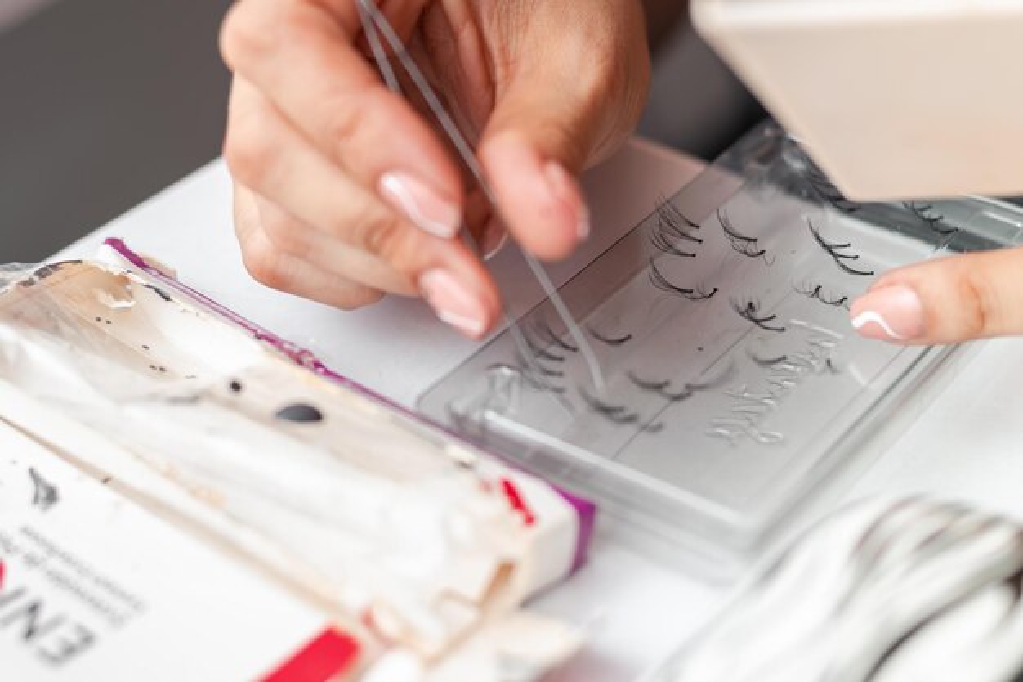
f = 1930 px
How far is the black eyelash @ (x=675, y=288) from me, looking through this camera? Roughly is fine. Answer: Maybe 35cm.
